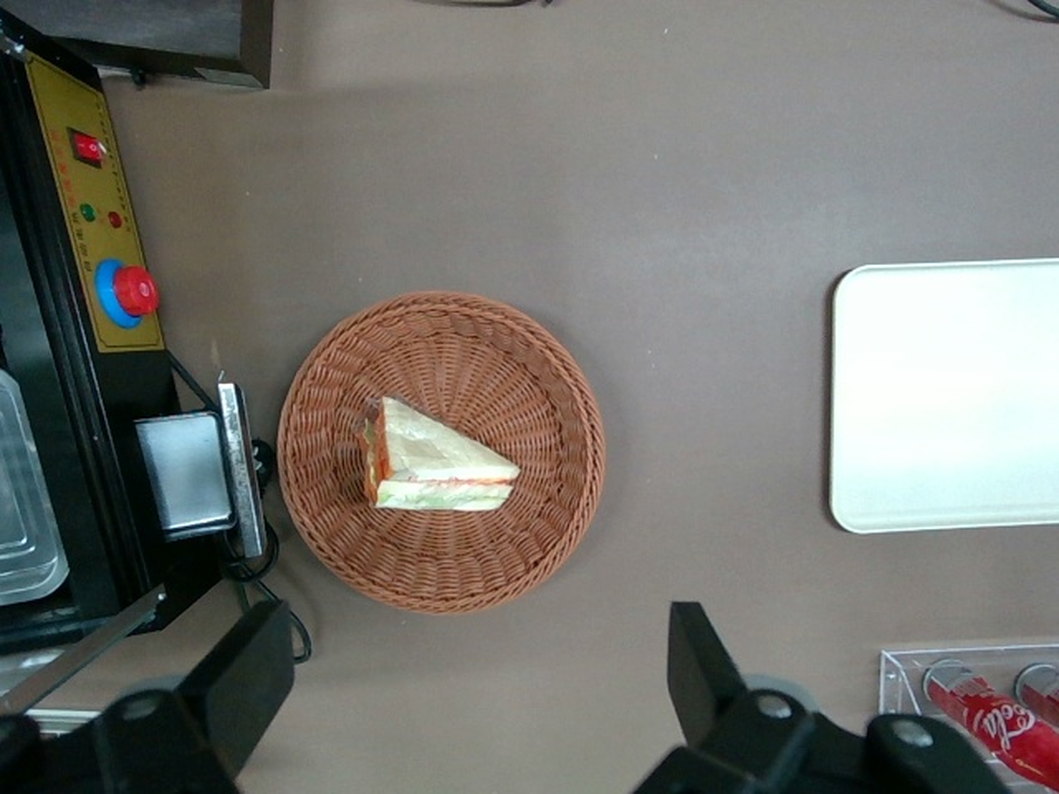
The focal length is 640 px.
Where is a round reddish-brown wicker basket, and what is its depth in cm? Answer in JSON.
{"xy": [546, 414], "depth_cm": 60.9}
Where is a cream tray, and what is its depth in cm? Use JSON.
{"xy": [960, 397], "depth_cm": 63.4}
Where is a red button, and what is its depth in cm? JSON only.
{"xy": [124, 290], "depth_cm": 52.3}
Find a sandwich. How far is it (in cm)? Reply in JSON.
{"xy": [434, 459], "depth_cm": 53.0}
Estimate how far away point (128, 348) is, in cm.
53.5
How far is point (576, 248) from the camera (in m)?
0.61
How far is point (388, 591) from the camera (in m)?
0.59
